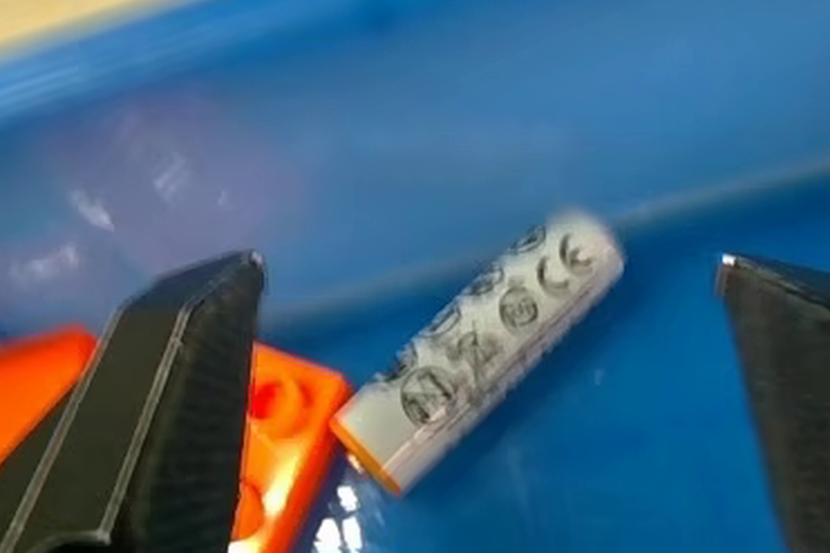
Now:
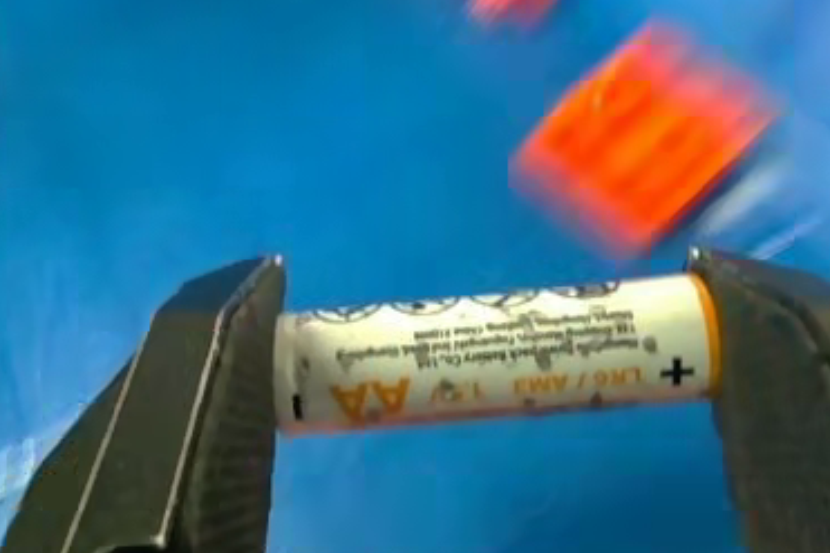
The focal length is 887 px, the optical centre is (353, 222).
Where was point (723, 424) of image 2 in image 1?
on the gripper
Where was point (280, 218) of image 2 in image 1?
out of view
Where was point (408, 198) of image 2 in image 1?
out of view
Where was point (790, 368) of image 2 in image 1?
on the gripper
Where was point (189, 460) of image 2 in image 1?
on the gripper
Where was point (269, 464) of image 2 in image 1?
on the gripper
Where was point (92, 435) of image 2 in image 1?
on the gripper
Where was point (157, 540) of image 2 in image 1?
on the gripper
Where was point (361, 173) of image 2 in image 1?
out of view
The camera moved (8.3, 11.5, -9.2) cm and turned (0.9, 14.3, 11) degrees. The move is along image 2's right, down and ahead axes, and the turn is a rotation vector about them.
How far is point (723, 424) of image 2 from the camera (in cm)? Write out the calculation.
Same point in image 1: it moves with the camera, so can't triangulate
Depth ≈ 9.3 cm
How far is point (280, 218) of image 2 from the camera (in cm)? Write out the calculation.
Same point in image 1: out of view, so can't triangulate
Depth ≈ 17.7 cm
